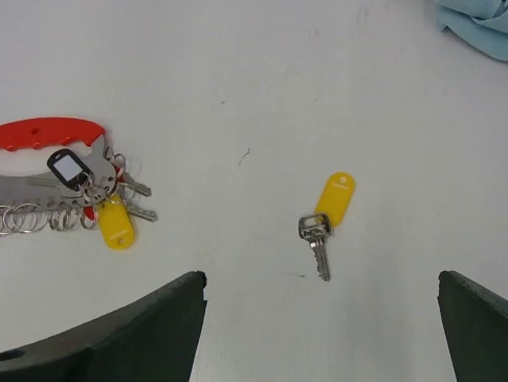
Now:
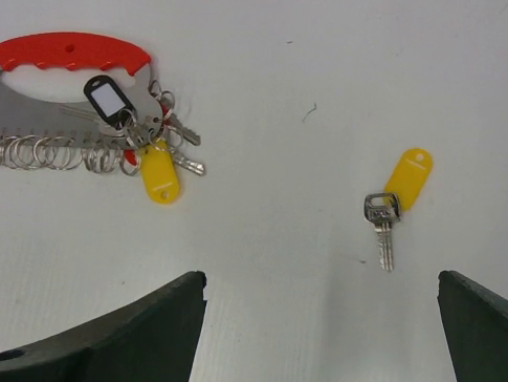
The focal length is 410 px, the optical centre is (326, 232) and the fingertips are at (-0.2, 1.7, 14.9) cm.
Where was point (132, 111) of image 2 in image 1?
[89, 174]
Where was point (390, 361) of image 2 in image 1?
[336, 362]
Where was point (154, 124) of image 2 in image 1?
[109, 182]
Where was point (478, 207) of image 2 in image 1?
[399, 214]
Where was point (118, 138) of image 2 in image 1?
[78, 198]
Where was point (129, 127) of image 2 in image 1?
[86, 187]
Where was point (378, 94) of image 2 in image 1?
[302, 134]
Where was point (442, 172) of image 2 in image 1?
[364, 190]
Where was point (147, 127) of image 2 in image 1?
[102, 186]
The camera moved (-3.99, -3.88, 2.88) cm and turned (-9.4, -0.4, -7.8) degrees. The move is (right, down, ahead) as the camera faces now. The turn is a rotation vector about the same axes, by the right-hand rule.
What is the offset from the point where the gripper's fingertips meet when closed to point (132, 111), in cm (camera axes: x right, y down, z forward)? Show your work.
Same point in image 1: (89, 174)
Lens distortion: small
Corrected for the turn = (89, 174) rotated by (9.4, 0.4, 7.8) degrees = (97, 70)
Disparity in y = 70 - 111 = -41 px
Pixels from centre = 70 - 232 = -162 px
Depth = (focal length * move down - pixels from centre * move ahead) / disparity = (410 * (-3.88) - (-162) * 2.88) / (-41) = (-1590.8 - (-466.56)) / (-41) = -1124.24 / (-41) = 27.4 cm
Right of the camera = (x - centre x) * depth / focal length = (132 - 326) * 27.4 / 410 = -13.0 cm
Down from the camera = (y - centre y) * depth / focal length = (111 - 232) * 27.4 / 410 = -8.1 cm
From the fingertips = (right, down, depth) - fingertips = (-13.0, -8.1, 27.4) - (-0.2, 1.7, 14.9) = (-12.8, -9.8, 12.5) cm
Would the fingertips close on that exact spot? no
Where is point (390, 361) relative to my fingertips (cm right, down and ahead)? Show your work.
Same point in image 1: (336, 362)
Lens distortion: small
Corrected for the turn = (336, 362) rotated by (9.4, 0.4, 7.8) degrees = (326, 292)
Disparity in y = 292 - 361 = -69 px
Pixels from centre = 292 - 232 = 60 px
Depth = (focal length * move down - pixels from centre * move ahead) / disparity = (410 * (-3.88) - 60 * 2.88) / (-69) = (-1590.8 - 172.8) / (-69) = -1763.6 / (-69) = 25.6 cm
Right of the camera = (x - centre x) * depth / focal length = (390 - 326) * 25.6 / 410 = 4.0 cm
Down from the camera = (y - centre y) * depth / focal length = (361 - 232) * 25.6 / 410 = 8.1 cm
From the fingertips = (right, down, depth) - fingertips = (4.0, 8.1, 25.6) - (-0.2, 1.7, 14.9) = (4.2, 6.4, 10.7) cm
Would the fingertips close on that exact spot? no
